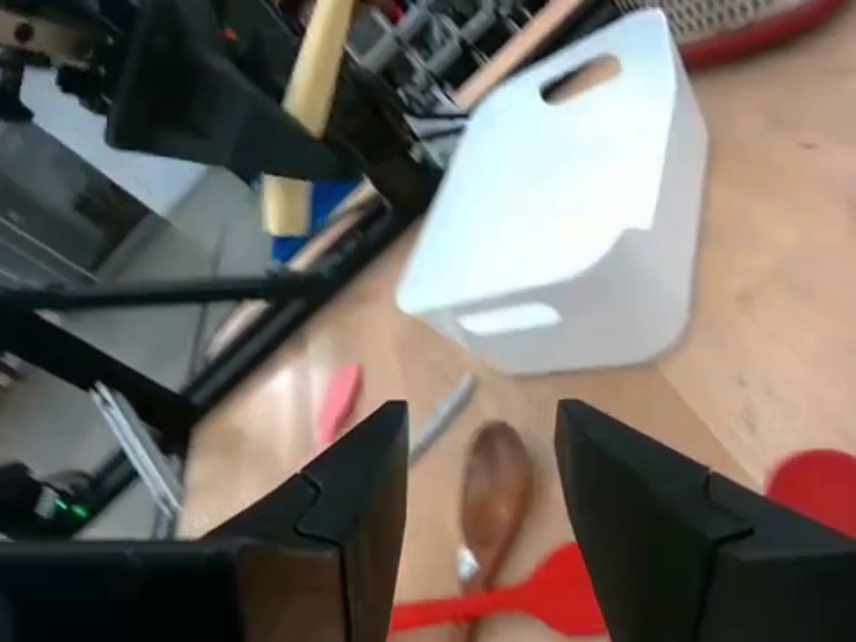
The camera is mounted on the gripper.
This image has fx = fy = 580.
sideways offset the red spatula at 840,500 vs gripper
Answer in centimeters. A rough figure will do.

right by 13 centimeters

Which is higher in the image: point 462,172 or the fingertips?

point 462,172

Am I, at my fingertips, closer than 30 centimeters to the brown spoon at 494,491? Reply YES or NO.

YES

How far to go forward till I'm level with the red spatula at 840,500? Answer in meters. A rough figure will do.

0.06 meters

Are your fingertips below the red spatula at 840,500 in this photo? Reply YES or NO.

NO

